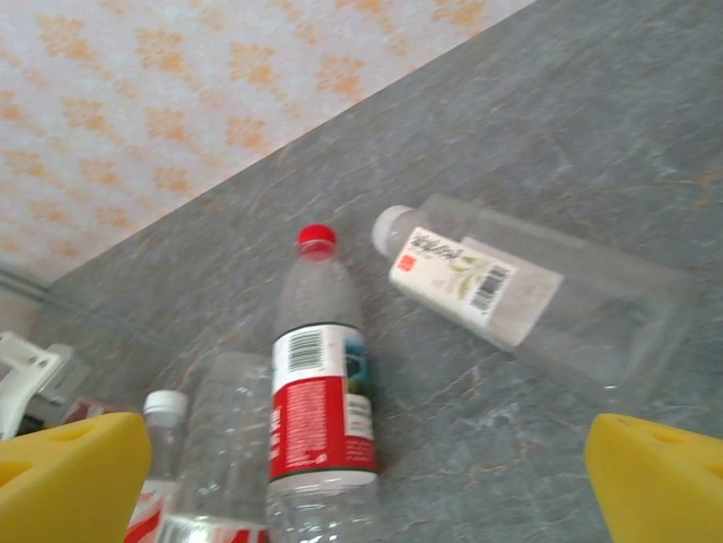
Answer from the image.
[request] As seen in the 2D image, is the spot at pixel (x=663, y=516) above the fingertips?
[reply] No.
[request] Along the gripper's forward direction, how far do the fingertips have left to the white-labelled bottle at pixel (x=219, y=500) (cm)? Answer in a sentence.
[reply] The remaining forward travel before the fingers are even with the white-labelled bottle at pixel (x=219, y=500) is 10.8 centimetres.
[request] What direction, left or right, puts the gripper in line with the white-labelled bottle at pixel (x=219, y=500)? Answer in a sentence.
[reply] Relative to my fingers, the white-labelled bottle at pixel (x=219, y=500) is on my left.
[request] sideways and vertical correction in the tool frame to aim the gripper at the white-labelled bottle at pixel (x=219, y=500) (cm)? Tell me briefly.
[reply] Move the gripper 8.9 centimetres left and 17.0 centimetres down.
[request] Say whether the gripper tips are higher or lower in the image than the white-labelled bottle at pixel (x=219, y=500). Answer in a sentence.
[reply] The gripper tips are higher in the image.
